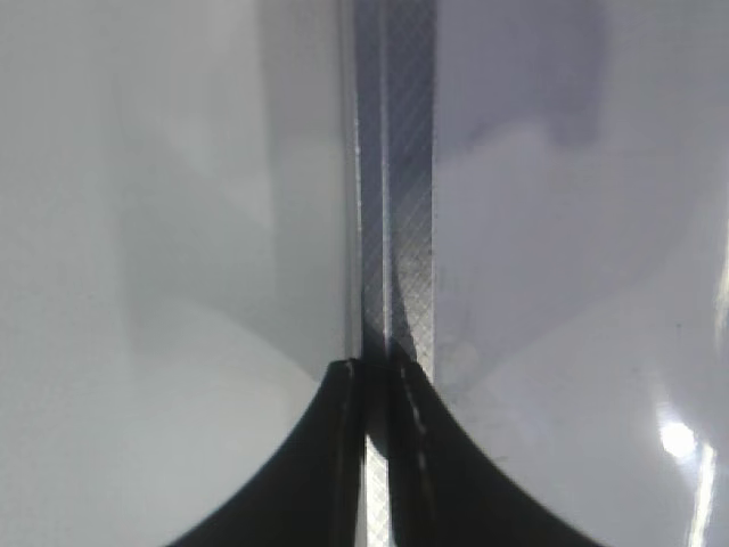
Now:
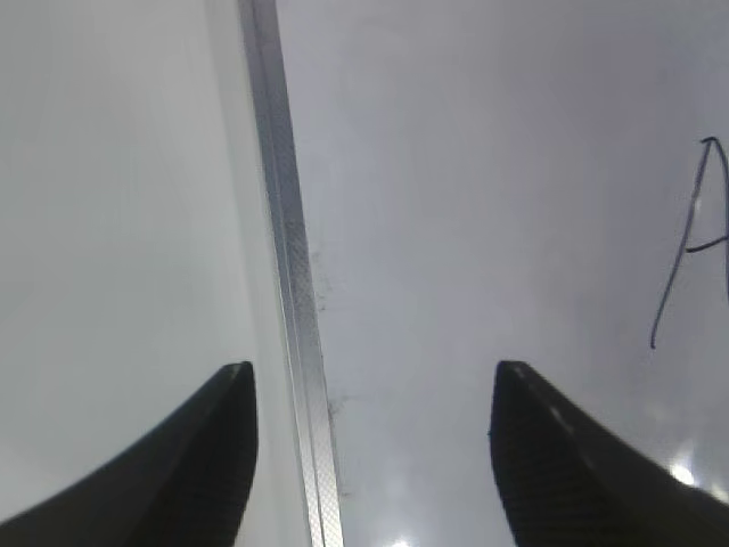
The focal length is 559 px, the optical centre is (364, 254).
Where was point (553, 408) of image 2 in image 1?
on the gripper
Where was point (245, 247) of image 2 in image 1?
[297, 289]
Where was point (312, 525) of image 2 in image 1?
out of view
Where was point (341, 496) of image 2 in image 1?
out of view
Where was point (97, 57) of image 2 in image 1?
out of view
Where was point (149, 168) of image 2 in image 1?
[45, 58]
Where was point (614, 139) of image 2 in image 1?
out of view
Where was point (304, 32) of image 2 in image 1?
out of view
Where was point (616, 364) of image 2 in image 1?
out of view
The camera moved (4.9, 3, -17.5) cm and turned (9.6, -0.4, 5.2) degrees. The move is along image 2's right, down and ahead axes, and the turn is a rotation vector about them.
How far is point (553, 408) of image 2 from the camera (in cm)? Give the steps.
Same point in image 1: it moves with the camera, so can't triangulate
Estimated depth ≈ 9.5 cm
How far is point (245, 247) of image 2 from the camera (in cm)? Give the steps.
Same point in image 1: (297, 289)
Lens distortion: small
Without the rotation = (297, 289) rotated by (-9.6, 0.4, -5.2) degrees = (307, 391)
Disparity in y = 391 - 247 = 144 px
Pixels from centre = 391 - 254 = 137 px
Depth = (focal length · move down - pixels from centre · move ahead) / disparity = (559 · 3 - 137 · (-17.5)) / 144 = (1677 - (-2397.5)) / 144 = 4074.5 / 144 = 28.3 cm
